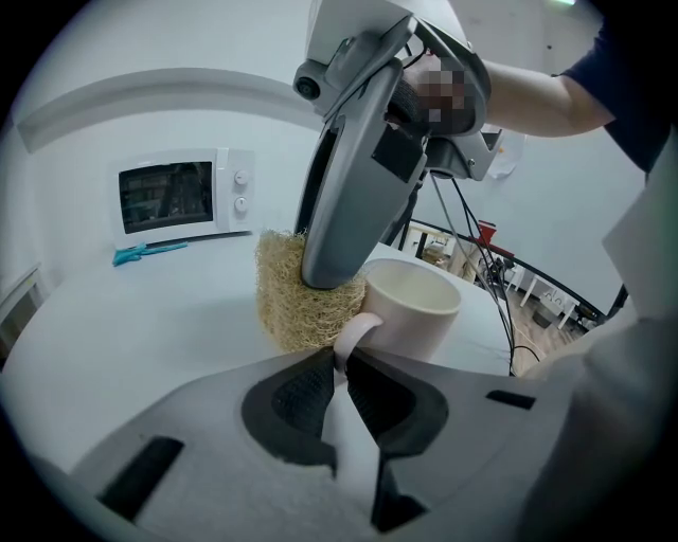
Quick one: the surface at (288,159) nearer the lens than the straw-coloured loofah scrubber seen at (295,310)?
No
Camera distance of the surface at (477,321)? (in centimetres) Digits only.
22.0
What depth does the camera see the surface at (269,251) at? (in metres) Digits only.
0.086
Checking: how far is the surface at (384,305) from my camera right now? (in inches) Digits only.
4.3
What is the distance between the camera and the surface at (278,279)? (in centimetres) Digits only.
8.3
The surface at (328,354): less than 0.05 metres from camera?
No
